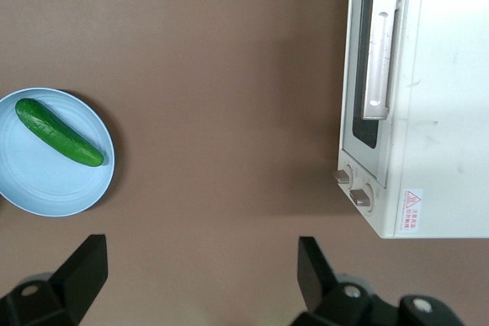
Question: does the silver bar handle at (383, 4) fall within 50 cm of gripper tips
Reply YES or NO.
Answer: YES

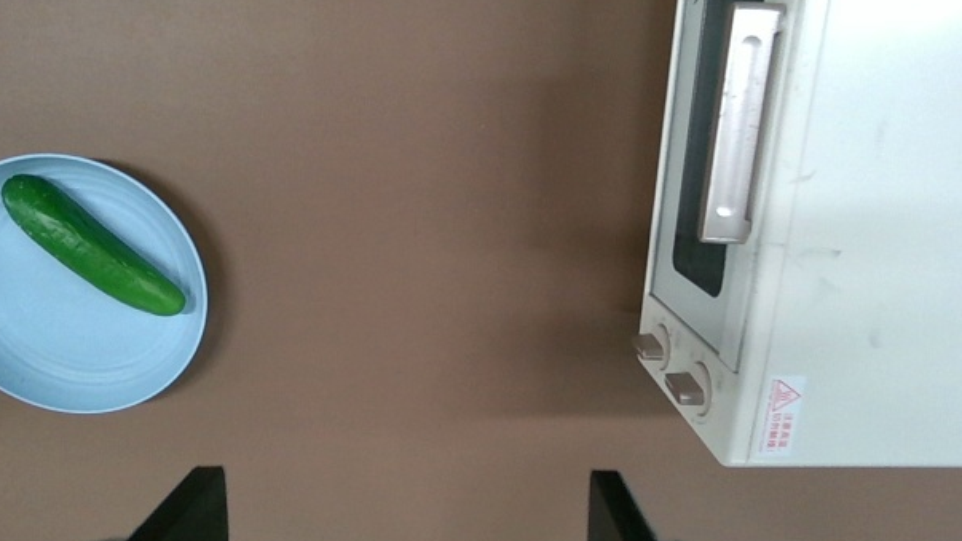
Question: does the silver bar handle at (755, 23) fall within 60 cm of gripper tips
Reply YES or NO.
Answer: YES

